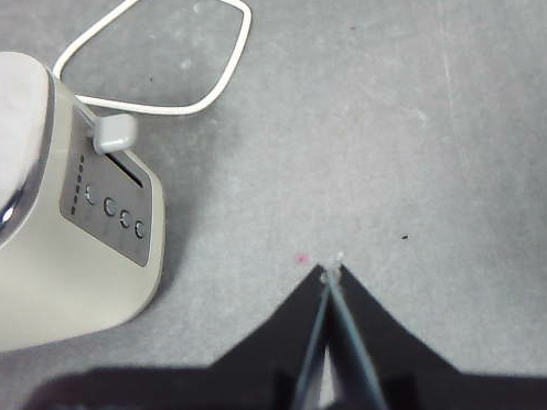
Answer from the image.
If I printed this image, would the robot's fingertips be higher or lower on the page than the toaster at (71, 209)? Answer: In the image, the robot's fingertips appear lower than the toaster at (71, 209).
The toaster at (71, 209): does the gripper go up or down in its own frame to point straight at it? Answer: In the gripper's own frame, the vertical direction toward the toaster at (71, 209) is down.
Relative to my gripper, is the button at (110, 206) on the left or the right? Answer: To bring the tool in line with the button at (110, 206), nudge it left.
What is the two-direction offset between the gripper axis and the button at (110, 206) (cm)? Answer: Aligning the claw with the button at (110, 206) in the tool frame takes 15.7 centimetres to the left and 7.1 centimetres down.
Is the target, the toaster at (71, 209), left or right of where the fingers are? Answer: Relative to the gripper, the toaster at (71, 209) is on the left.
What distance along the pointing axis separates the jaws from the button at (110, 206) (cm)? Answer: To be level with the button at (110, 206), the gripper must still advance 19.9 centimetres.
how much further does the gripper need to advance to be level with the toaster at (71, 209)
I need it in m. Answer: Counting only the direction the gripper points, the toaster at (71, 209) is ahead of the jaw tips by 0.161 metres.
